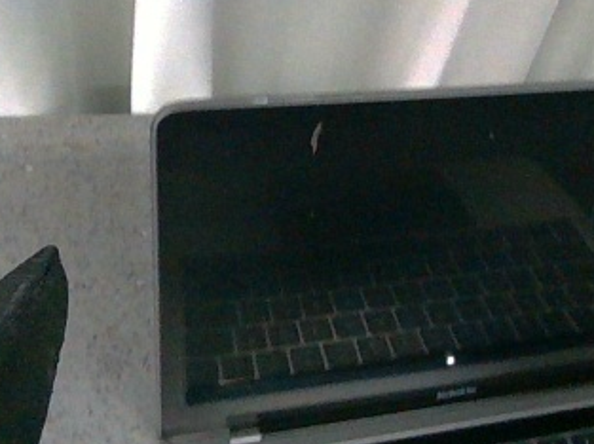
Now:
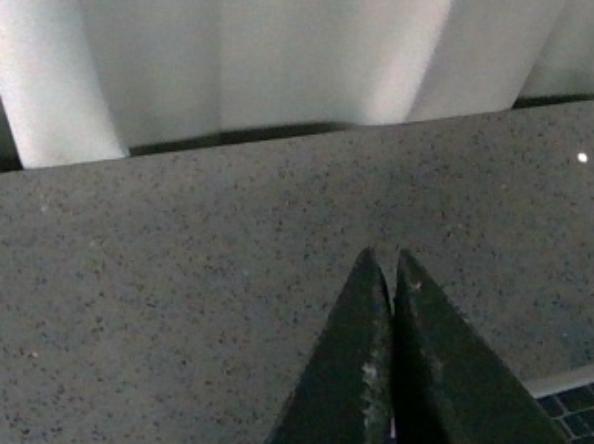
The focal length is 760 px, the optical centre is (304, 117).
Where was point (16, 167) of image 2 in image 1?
[126, 114]
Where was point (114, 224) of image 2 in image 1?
hidden
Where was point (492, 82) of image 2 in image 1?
[497, 75]
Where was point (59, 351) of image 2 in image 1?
hidden
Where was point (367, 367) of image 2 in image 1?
on the gripper
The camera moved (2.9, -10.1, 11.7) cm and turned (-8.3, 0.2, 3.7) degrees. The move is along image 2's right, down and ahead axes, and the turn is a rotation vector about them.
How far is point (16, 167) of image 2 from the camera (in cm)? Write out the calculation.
Same point in image 1: (126, 114)
Lens distortion: small
With the camera's turn undone = (126, 114) rotated by (8.3, -0.2, -3.7) degrees = (118, 15)
Disparity in y = 15 - 167 = -152 px
Pixels from centre = 15 - 117 = -102 px
Depth = (focal length · move down - pixels from centre · move ahead) / disparity = (760 · (-10.1) - (-102) · 11.7) / (-152) = (-7676 - (-1193.4)) / (-152) = -6482.6 / (-152) = 42.6 cm
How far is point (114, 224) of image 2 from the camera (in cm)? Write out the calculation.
Same point in image 1: hidden, so can't triangulate
Depth by eye ≈ 38.6 cm
